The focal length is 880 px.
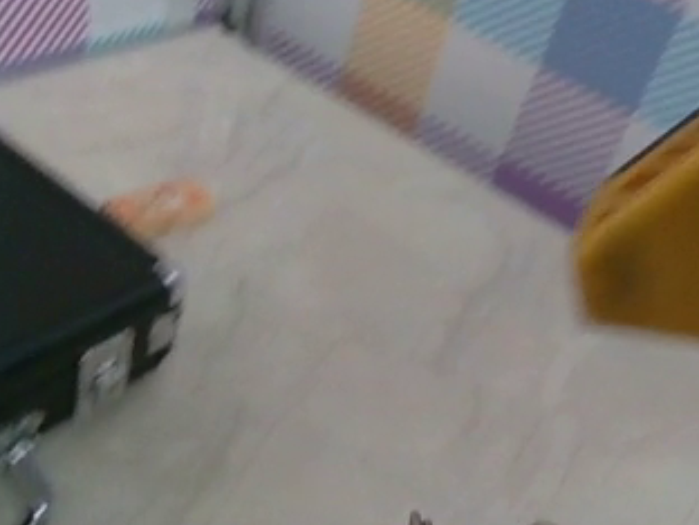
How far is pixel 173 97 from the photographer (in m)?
0.67

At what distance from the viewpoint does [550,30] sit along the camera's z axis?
0.69 m

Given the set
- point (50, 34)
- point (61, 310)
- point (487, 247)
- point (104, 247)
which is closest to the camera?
point (61, 310)

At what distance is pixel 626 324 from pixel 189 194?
0.42 m

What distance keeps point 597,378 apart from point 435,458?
5.43 inches

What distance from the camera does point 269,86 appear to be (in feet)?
2.38

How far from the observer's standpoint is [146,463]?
407mm

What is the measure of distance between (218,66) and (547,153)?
0.28m

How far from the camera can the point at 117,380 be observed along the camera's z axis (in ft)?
1.34

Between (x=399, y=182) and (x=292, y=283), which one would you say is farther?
(x=399, y=182)

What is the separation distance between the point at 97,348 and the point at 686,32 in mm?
480

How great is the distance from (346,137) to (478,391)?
0.27 meters

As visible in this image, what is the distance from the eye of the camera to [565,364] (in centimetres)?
53.6

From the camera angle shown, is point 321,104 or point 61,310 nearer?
point 61,310

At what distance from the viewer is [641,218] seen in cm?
16.1

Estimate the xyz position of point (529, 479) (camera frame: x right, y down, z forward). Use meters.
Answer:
(0.094, 0.113, 0.453)

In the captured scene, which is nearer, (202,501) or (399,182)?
(202,501)

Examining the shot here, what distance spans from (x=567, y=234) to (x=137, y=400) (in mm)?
359

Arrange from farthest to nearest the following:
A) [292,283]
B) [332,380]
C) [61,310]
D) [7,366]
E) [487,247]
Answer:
[487,247]
[292,283]
[332,380]
[61,310]
[7,366]

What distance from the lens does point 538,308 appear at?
0.57m

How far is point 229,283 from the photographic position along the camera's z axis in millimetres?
519

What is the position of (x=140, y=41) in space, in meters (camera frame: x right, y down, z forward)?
(-0.178, -0.189, 0.768)

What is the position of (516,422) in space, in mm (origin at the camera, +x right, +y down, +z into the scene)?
(93, 89, 483)
